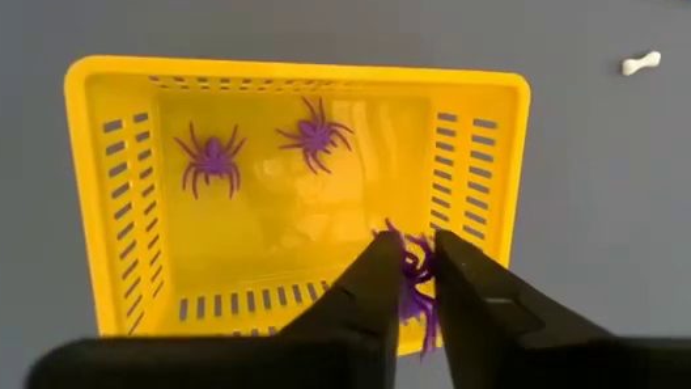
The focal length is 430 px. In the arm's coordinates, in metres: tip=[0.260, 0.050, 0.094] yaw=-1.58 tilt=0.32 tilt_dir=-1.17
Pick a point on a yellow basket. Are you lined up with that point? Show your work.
Yellow basket: at (297, 191)
Spot straight below the gripper: (335, 174)
Offset right in the image ≈ -0.018 m
Offset up in the image ≈ -0.007 m
Image right, in the arm's axes = (cos(yaw), sin(yaw)) = (cos(-1.58), sin(-1.58)) = (-0.009, -1.000)
Image up, in the arm's axes = (-sin(yaw), cos(yaw)) = (1.000, -0.009)
Move = offset right * image right + offset up * image up = -0.018 * (-0.009, -1.000) + (-0.007) * (1.000, -0.009) = (-0.007, 0.018) m
Goal = tip + move = (0.260, 0.050) + (-0.007, 0.018) = (0.253, 0.068) m
Distance to move = sqrt((-0.007)^2 + 0.018^2) = 0.019 m
Lined up (within 0.02 m)? 0.019 < 0.02, so yes
